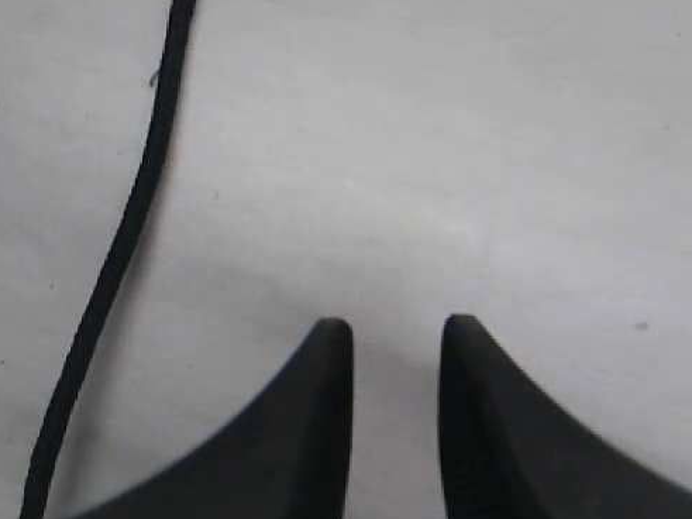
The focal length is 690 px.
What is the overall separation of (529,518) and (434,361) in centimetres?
15.1

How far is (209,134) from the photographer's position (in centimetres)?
21.5

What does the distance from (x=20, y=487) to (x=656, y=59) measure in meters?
0.230

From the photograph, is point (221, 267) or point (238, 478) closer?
point (238, 478)

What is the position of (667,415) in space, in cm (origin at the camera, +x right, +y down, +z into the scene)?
(9.5, 4.6, 20.8)

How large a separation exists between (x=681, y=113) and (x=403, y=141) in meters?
0.086

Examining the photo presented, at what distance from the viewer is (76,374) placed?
213mm

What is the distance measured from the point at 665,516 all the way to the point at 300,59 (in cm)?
18.0

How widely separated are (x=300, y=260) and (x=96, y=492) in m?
0.090

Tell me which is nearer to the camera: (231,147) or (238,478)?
(238,478)

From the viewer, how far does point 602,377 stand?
20.9 cm

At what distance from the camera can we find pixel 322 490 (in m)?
0.079

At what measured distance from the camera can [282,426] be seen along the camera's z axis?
8.2cm

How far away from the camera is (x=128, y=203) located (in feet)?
0.700

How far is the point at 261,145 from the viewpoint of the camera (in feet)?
0.703

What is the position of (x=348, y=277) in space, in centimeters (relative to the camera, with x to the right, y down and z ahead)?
(0.1, 0.5, 21.3)

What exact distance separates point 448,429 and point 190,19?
6.32 inches

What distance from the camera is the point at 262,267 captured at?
0.701 ft

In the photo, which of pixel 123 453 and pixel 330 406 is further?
pixel 123 453

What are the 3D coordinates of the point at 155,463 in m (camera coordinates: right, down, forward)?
(-0.056, 0.060, 0.214)

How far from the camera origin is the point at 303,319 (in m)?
0.213
